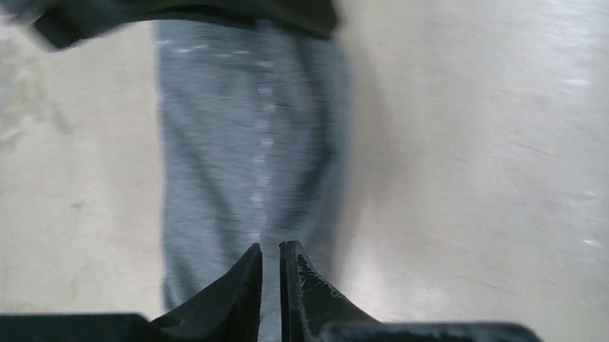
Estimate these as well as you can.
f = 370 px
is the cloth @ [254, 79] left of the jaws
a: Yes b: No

a

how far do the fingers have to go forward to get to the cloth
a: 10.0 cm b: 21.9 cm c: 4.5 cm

a

